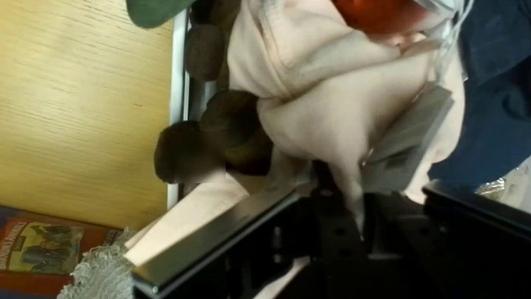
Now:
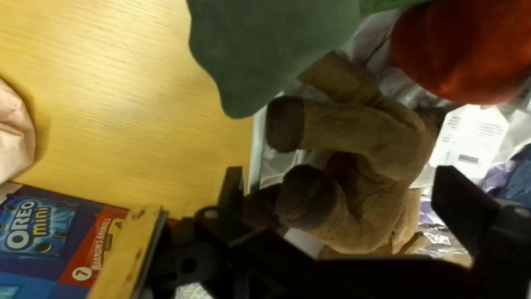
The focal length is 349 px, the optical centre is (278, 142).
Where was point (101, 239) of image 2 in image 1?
[10, 240]
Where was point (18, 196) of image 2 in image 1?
out of view
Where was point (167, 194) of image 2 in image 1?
[97, 197]
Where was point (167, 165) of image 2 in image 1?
[96, 163]
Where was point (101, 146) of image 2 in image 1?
[19, 142]
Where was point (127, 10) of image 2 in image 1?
out of view
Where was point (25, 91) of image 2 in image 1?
out of view
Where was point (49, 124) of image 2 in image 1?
out of view
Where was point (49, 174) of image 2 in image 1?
out of view
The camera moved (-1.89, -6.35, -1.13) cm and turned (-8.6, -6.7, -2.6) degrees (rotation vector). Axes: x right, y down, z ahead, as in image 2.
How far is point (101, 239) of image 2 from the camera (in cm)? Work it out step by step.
Same point in image 1: (10, 240)
Lens distortion: small
Corrected for the turn = (10, 240) rotated by (8.6, 6.7, 2.6) degrees = (73, 170)
Parallax in y = 170 - 239 = -69 px
Pixels from centre = 170 - 142 = 28 px
Depth = (focal length × move down - pixels from centre × move ahead) / parallax = (349 × (-6.35) - 28 × (-1.13)) / (-69) = (-2216.15 - (-31.64)) / (-69) = -2184.51 / (-69) = 31.7 cm
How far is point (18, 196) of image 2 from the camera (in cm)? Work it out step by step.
Same point in image 1: out of view, so can't triangulate
Depth ≈ 33.5 cm
